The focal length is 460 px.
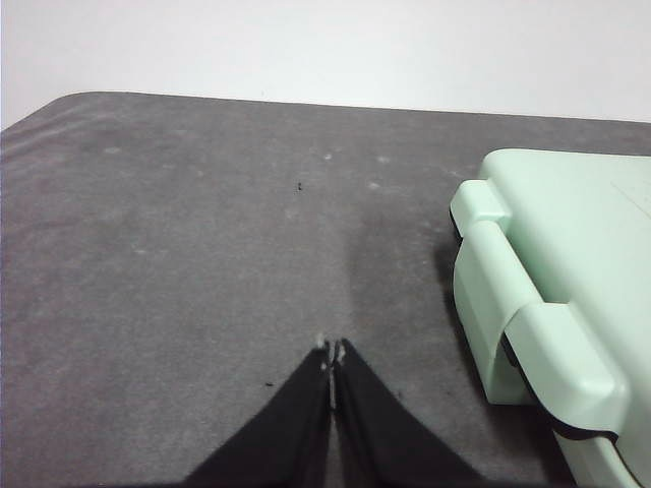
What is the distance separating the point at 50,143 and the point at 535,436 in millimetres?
526

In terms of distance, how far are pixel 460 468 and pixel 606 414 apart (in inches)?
5.27

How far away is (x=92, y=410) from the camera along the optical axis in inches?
9.18

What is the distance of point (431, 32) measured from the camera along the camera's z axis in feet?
2.066

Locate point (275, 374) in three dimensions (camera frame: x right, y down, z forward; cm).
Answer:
(-3.3, 7.3, 26.0)

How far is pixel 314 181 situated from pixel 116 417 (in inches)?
11.57

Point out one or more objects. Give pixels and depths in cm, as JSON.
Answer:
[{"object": "cover", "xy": [549, 304], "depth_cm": 20.4}, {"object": "grey table", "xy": [183, 254], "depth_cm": 34.8}]

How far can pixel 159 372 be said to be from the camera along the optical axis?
0.256m

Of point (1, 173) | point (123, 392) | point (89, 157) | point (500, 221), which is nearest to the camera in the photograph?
point (123, 392)

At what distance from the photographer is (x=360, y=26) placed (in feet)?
2.048

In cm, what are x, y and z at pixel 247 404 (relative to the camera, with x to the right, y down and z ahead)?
(-4.5, 8.4, 24.2)

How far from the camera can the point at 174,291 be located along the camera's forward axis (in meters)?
0.312

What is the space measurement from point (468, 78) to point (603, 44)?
0.186m

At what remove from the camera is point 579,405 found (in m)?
0.171

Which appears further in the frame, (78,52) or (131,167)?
(78,52)

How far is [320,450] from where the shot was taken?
102 millimetres

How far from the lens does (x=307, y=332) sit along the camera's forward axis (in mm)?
288

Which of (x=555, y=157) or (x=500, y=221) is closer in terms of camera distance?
(x=500, y=221)
